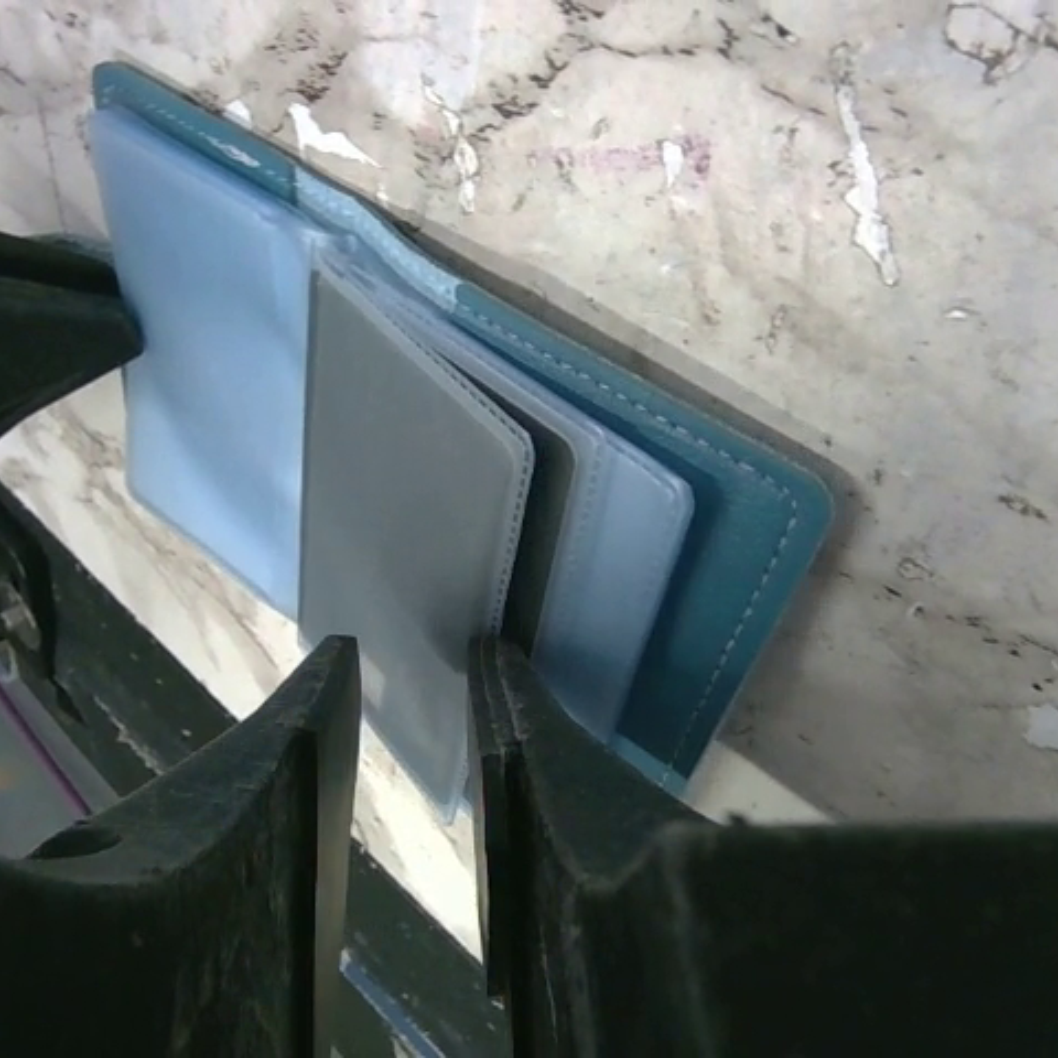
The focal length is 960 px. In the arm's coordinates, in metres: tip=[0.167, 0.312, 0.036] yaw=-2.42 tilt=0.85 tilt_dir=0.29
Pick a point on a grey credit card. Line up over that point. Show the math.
Grey credit card: pixel (411, 508)
Spot straight below the gripper: (466, 622)
Gap right in the picture ≈ -0.014 m
Gap up in the picture ≈ 0.015 m
Picture right, in the arm's axes = (cos(yaw), sin(yaw)) = (cos(-2.42), sin(-2.42)) = (-0.751, -0.661)
Picture up, in the arm's axes = (-sin(yaw), cos(yaw)) = (0.661, -0.751)
Move = gap right × picture right + gap up × picture up = -0.014 × (-0.751, -0.661) + 0.015 × (0.661, -0.751) = (0.020, -0.002) m
Goal = tip + move = (0.167, 0.312) + (0.020, -0.002) = (0.187, 0.310) m
Distance to move = √(0.020² + (-0.002)²) = 0.02010 m
Lined up to begin with (within 0.02 m)? 0.02010 ≥ 0.02, so no
